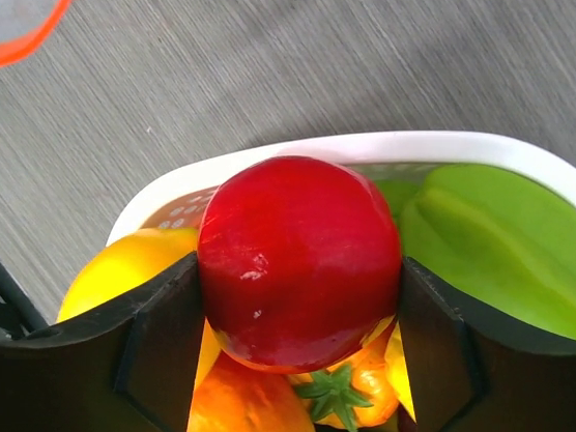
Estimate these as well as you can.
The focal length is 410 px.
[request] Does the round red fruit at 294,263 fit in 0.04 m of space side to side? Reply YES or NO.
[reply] NO
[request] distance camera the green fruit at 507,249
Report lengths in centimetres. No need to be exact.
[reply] 14 cm
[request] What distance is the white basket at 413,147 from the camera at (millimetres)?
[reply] 158 mm
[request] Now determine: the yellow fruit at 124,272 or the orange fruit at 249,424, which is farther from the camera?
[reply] the orange fruit
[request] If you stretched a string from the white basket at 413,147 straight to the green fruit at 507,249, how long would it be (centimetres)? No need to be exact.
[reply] 5 cm
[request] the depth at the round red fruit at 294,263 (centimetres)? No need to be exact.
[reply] 12 cm
